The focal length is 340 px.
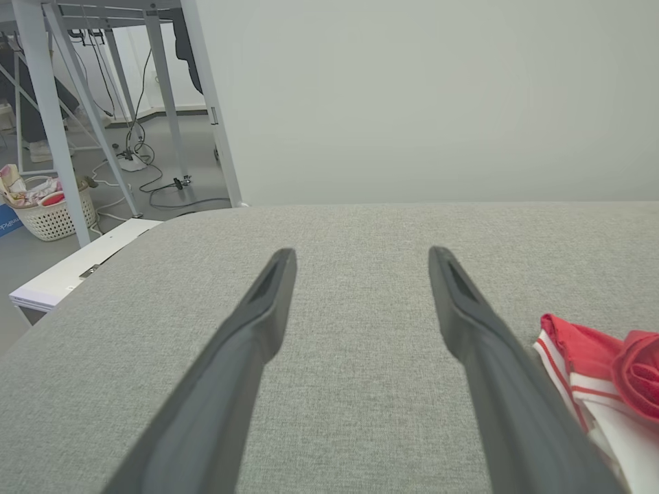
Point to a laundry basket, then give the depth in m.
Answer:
(49, 209), 1.236 m

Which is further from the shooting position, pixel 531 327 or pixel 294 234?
pixel 294 234

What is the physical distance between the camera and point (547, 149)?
0.598 meters

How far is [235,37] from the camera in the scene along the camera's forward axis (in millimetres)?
598

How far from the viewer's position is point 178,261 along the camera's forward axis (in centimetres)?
39.6

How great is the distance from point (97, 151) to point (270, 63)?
2.158m

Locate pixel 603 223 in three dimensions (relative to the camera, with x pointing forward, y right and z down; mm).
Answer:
(373, 328, -28)

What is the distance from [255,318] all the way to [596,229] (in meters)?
0.429

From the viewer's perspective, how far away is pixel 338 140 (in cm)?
66.8

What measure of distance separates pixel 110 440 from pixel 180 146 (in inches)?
63.30

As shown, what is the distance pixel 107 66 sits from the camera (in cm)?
223.4

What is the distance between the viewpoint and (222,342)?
7.2cm

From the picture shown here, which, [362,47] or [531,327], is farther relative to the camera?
[362,47]

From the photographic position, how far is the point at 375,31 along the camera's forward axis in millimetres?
548

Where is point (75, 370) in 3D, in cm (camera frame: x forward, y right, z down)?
(27.5, -20.2, 9.9)

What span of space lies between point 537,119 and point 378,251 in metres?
0.456

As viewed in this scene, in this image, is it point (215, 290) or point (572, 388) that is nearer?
point (572, 388)

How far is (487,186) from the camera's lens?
2.167 ft
